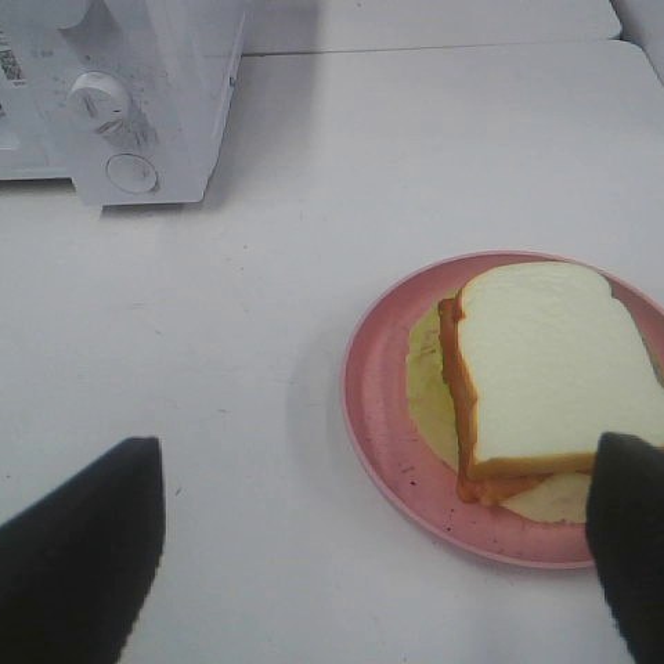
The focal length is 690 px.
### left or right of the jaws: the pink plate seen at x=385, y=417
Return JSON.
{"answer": "right"}

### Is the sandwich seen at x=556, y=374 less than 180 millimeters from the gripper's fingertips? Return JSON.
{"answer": false}

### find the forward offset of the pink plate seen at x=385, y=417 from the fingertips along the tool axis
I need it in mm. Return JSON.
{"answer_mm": 253}

